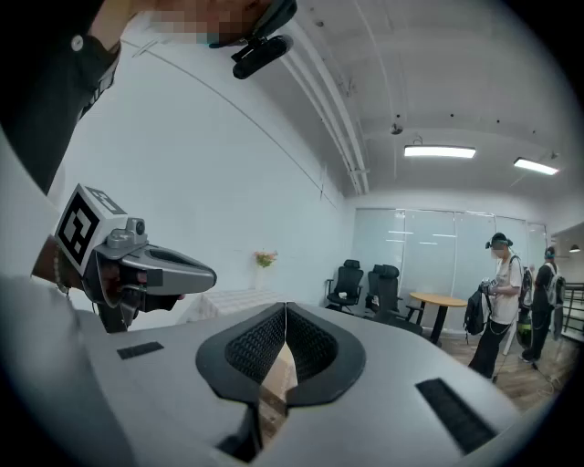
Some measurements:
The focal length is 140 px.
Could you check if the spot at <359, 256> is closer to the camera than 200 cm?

No.

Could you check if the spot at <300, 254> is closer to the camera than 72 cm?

No.

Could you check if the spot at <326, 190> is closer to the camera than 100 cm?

No.

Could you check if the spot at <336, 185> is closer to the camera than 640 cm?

Yes.

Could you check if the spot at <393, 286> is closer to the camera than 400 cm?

Yes.

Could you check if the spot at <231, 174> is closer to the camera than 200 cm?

Yes.

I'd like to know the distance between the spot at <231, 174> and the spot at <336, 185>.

Best guess: 218 cm.

